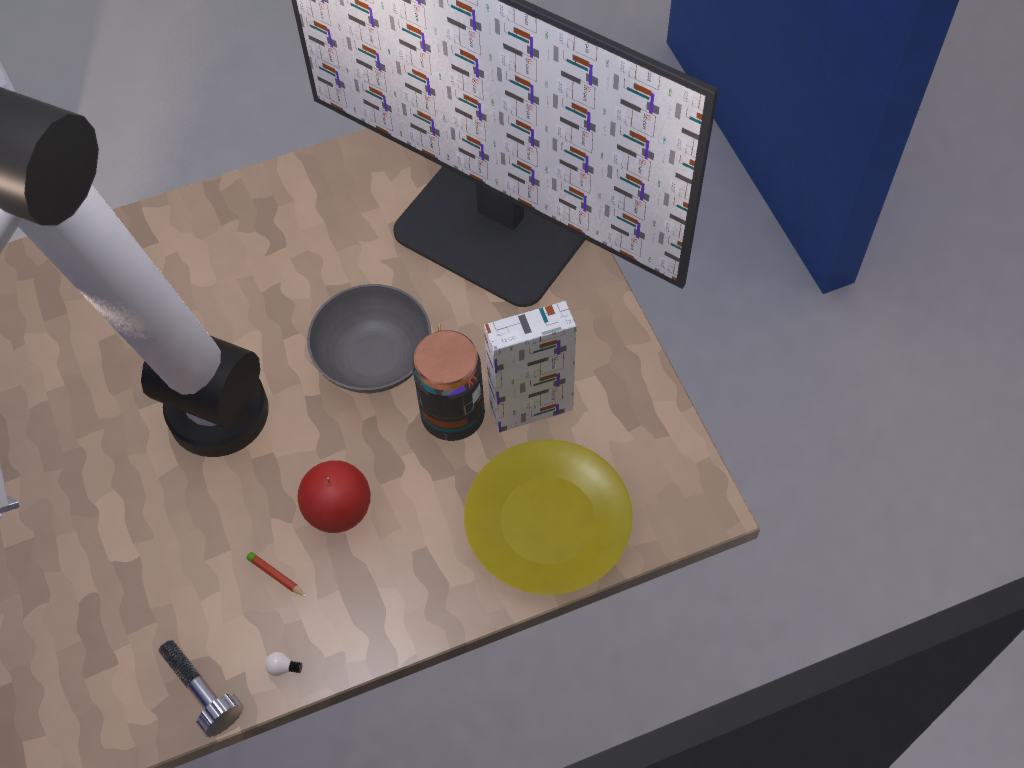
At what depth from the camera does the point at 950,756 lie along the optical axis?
87.06 inches

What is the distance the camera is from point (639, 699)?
2270 mm

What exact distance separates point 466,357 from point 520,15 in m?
0.367

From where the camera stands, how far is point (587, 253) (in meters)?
1.669

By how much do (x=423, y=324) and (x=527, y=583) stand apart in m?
0.347

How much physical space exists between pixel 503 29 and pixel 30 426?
733 millimetres

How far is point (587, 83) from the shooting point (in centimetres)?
134.3

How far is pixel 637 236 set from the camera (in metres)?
1.506

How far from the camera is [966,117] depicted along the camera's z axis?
2.888 metres

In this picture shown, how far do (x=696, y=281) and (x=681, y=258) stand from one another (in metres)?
1.218

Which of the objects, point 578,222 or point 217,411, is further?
point 578,222

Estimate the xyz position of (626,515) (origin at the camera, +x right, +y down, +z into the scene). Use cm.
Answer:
(12.9, 14.8, 147.2)

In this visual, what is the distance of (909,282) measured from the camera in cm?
267.9

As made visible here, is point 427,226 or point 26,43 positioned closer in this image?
point 427,226

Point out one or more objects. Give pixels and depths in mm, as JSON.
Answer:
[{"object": "pencil", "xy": [274, 573], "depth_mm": 1455}, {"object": "bowl", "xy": [367, 337], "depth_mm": 1610}]

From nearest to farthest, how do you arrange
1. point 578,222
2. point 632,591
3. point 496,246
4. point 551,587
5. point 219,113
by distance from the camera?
point 551,587
point 578,222
point 496,246
point 632,591
point 219,113

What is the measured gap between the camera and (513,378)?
1.445m

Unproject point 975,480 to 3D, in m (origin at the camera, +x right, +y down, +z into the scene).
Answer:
(0.870, 0.181, 2.460)
